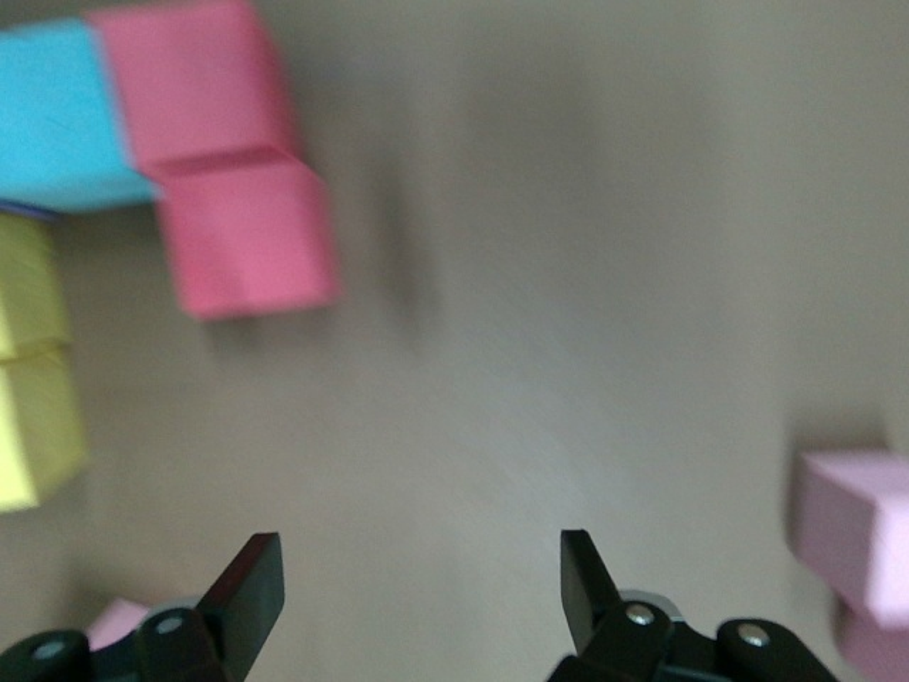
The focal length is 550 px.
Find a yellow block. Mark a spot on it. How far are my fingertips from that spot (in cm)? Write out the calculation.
Where the fingertips would meet: pixel (421, 543), depth ≈ 16.4 cm
Yellow block: pixel (43, 439), depth ≈ 26.5 cm
Ahead = object depth - fingertip depth = 26.5 - 16.4 = 10.1 cm
Right of the fingertips ≈ -19.1 cm
Down from the fingertips ≈ -1.3 cm
Distance = sqrt(ahead^2 + right^2 + down^2) = sqrt(10.1^2 + (-19.1)^2 + (-1.3)^2) = 21.6 cm
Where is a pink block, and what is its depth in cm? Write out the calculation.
Location: (850, 539)
Edge pixels: (851, 452), (851, 607)
Span in the image = 607 - 452 = 155 px
True span ≈ 8.7 cm
Depth = focal length * true span / span in the image = 550 * 8.7 / 155 = 30.9 cm
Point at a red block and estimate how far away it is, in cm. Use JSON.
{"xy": [193, 64], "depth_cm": 21.9}
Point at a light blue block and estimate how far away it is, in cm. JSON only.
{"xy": [64, 157], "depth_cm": 21.8}
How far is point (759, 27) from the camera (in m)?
0.293
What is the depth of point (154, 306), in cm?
28.8
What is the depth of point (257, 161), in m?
0.231
